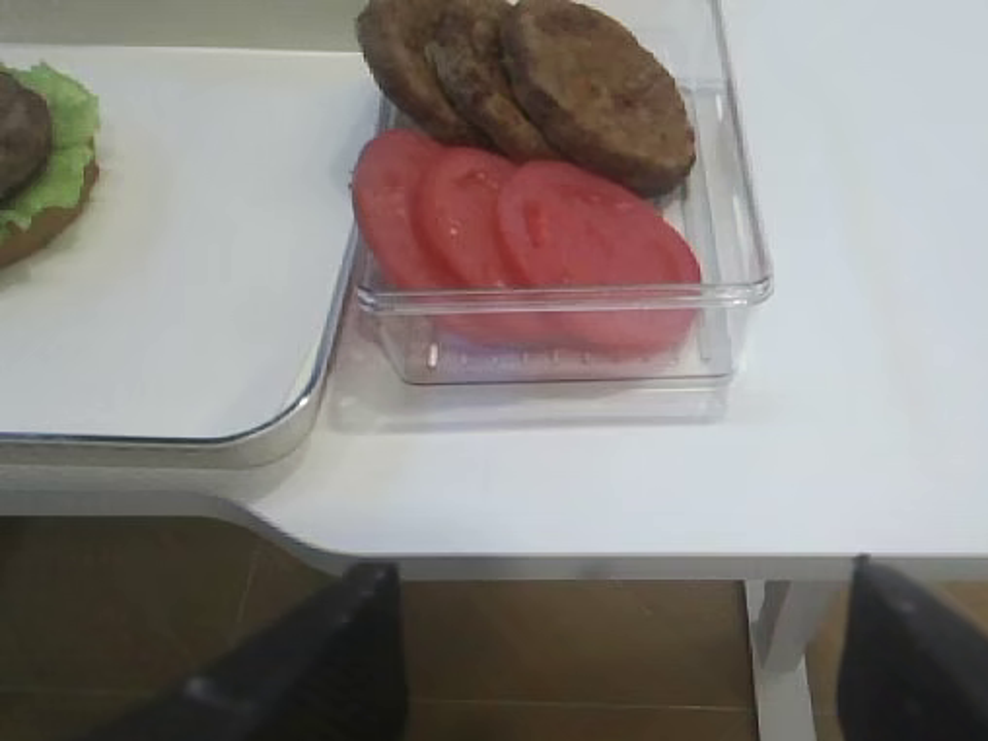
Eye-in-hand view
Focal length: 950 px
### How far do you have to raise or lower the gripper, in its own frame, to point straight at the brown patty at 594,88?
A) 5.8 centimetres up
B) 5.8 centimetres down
A) 5.8 centimetres up

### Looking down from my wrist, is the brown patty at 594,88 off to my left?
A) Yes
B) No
A) Yes

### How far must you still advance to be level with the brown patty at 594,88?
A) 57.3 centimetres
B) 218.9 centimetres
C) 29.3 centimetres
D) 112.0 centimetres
C) 29.3 centimetres

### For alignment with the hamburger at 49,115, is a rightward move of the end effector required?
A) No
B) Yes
A) No

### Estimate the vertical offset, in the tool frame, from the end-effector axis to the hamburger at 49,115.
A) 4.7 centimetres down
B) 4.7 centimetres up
B) 4.7 centimetres up

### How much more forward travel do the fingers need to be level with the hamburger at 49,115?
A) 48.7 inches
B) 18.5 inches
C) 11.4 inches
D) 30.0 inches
C) 11.4 inches

